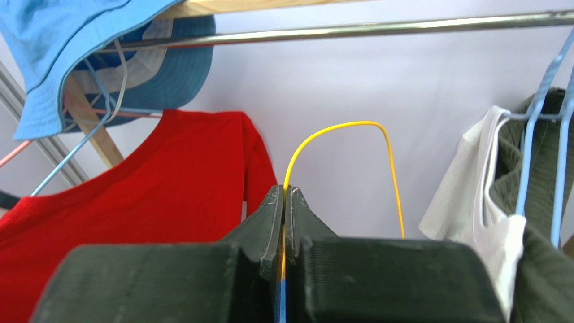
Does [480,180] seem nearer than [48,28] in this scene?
No

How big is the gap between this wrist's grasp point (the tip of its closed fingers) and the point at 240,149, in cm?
35.3

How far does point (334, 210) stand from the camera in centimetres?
59.9

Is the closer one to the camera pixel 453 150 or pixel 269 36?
pixel 269 36

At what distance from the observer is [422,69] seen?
0.39 m

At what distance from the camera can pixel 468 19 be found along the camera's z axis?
215mm

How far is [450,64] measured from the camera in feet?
1.24

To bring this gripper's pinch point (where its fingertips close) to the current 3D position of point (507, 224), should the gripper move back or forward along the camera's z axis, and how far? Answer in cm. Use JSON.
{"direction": "forward", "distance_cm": 3.3}

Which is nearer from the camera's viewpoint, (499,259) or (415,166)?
(499,259)

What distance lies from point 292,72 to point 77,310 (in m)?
0.44

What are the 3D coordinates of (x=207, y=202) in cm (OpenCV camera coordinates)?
(-12.3, 6.8, 46.9)

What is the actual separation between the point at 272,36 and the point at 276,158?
307 millimetres

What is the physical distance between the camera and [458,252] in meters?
0.03

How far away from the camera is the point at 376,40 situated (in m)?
0.38

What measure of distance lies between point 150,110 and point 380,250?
404 millimetres

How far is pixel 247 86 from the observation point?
0.47 metres

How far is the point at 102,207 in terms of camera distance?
0.34m

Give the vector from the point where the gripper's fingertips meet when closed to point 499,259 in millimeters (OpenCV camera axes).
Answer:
(136, 45, 30)

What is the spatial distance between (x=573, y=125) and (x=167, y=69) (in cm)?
40.4

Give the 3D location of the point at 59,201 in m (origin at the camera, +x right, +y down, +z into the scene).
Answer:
(-0.238, 0.044, 0.304)

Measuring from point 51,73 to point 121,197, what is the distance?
0.16m

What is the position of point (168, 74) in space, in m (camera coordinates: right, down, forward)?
(-0.135, -0.100, 0.337)

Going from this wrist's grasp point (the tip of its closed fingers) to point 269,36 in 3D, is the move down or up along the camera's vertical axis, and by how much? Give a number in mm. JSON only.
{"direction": "up", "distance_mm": 129}

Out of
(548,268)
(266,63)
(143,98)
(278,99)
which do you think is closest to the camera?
(548,268)

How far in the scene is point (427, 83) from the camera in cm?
40.0

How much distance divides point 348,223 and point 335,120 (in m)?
0.25

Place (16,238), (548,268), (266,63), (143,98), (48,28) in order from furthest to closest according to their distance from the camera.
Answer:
(266,63) → (143,98) → (16,238) → (48,28) → (548,268)
